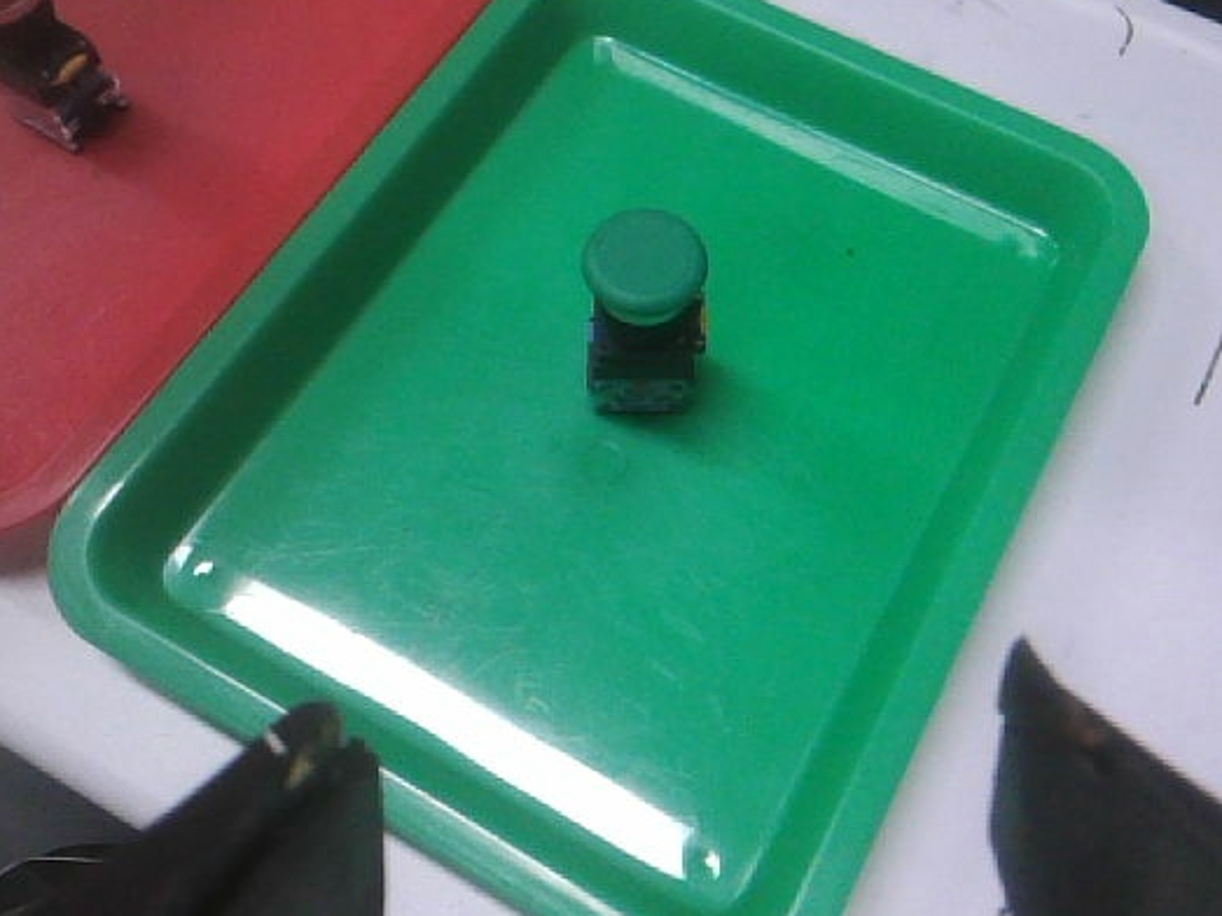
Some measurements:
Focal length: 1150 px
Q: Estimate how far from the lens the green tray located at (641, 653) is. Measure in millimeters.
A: 365 mm
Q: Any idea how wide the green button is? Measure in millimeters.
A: 36 mm
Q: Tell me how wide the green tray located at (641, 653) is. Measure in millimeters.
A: 257 mm
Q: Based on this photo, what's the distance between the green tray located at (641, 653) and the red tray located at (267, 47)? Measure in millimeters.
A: 291 mm
